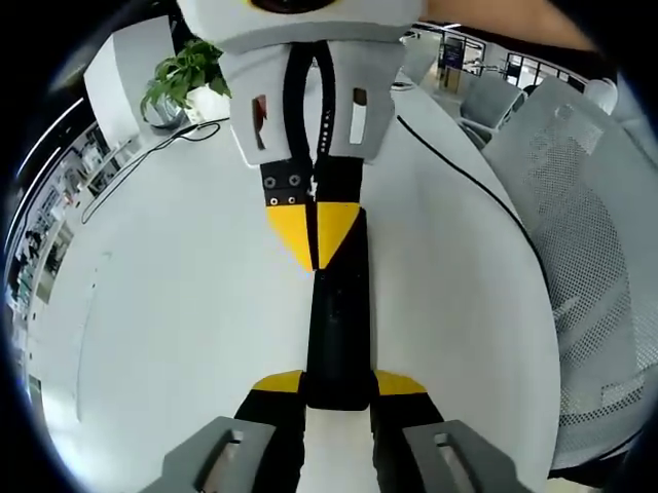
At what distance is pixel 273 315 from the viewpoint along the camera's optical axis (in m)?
0.15

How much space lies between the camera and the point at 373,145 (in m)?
0.09

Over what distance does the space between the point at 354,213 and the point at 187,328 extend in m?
0.16

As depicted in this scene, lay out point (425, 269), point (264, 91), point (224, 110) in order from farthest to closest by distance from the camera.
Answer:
point (224, 110), point (425, 269), point (264, 91)

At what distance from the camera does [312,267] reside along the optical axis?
0.438ft

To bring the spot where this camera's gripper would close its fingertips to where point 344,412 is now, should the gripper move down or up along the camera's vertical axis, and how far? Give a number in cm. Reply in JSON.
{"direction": "down", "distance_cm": 4.2}

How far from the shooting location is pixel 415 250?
0.568 ft

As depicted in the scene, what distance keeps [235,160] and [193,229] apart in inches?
5.40

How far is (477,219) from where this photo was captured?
0.19 m

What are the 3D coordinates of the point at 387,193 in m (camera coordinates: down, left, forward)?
(-0.072, -0.047, 0.211)

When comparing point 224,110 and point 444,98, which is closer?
point 224,110

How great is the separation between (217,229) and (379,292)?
17.3 centimetres

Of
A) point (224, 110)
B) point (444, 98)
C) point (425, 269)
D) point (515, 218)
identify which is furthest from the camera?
point (444, 98)

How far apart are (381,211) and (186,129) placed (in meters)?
0.63

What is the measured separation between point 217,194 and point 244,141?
7.51 inches

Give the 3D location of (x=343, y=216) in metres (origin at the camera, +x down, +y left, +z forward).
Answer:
(-0.024, -0.002, 0.108)

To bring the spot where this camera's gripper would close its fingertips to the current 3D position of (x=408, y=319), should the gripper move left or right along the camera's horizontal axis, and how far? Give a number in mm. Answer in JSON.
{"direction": "right", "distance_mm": 50}

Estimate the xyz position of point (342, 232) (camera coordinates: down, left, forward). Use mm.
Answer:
(-17, -1, 114)

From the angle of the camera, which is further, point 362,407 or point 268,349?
point 268,349

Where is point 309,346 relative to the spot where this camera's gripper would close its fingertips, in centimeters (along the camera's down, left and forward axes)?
(0.2, 1.7, 0.6)

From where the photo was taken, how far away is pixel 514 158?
19.8 cm

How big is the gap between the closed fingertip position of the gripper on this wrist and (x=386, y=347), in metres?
0.03

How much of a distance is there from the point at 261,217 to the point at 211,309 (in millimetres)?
101

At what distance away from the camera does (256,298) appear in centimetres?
15.8

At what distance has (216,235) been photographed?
7.68 inches

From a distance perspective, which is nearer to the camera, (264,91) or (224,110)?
(264,91)

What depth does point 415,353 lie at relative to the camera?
5.14 inches
